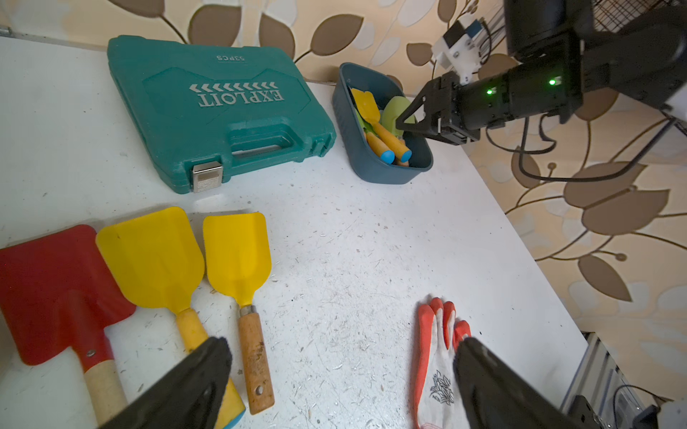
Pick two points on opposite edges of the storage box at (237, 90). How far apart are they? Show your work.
Real span ≈ 24.3 cm
Edges: (134, 121), (299, 73)
Span in pixels = √((299 - 134)² + (121 - 73)²) = 172 px
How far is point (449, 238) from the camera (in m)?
0.482
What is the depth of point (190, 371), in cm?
7.3
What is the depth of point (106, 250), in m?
0.223
